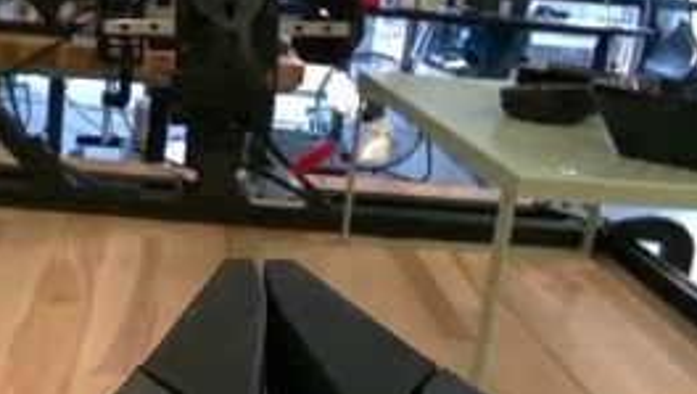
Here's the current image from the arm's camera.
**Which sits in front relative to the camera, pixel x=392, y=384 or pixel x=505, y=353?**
pixel x=392, y=384

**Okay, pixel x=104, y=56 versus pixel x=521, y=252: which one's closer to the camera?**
pixel x=104, y=56

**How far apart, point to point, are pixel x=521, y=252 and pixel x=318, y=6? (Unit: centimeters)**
~31.8 cm

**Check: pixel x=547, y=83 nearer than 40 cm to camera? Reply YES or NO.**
NO

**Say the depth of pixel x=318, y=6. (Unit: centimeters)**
~61.9 cm

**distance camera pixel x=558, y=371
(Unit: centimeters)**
~58.8 cm

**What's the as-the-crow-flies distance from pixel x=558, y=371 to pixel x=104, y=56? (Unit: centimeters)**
~38.0 cm

